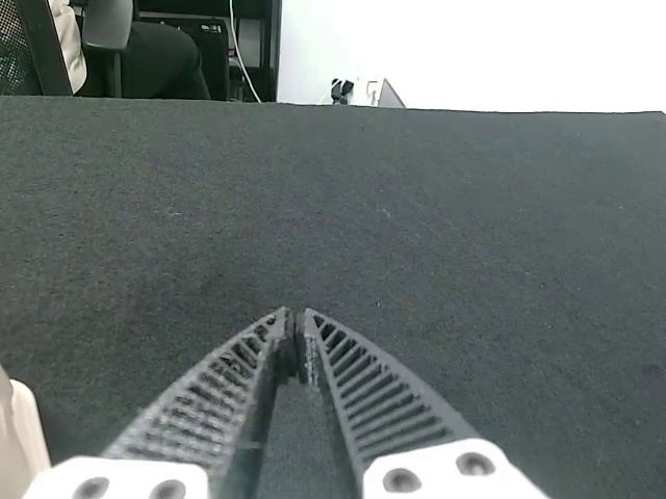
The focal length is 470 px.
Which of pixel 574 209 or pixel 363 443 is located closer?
pixel 363 443

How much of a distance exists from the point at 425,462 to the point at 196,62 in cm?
84.0

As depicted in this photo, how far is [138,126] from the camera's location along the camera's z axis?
34.5cm

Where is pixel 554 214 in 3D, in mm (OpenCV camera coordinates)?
(158, -19, 331)

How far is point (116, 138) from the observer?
0.331 m

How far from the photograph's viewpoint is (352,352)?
11.5cm

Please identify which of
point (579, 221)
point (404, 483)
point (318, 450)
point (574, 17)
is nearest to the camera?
point (404, 483)

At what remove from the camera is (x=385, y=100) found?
57.66 inches

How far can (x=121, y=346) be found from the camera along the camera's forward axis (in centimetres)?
21.8

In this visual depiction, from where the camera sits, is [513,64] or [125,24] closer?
[125,24]

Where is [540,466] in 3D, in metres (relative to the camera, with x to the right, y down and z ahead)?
(0.091, 0.095, 0.202)

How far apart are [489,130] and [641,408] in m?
0.250

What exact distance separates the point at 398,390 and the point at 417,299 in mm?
163

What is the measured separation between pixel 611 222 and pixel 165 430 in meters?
0.337

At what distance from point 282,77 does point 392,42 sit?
1.380ft

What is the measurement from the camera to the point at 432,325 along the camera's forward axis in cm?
24.9

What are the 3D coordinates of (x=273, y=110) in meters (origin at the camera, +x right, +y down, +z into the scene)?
(-0.044, -0.107, 0.383)

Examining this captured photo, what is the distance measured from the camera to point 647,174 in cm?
38.5

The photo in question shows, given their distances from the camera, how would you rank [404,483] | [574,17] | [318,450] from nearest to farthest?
[404,483] → [318,450] → [574,17]

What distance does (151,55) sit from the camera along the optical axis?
2.435ft

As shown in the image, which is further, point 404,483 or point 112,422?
point 112,422

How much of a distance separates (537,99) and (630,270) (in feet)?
3.012

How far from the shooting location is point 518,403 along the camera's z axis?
22.3 cm
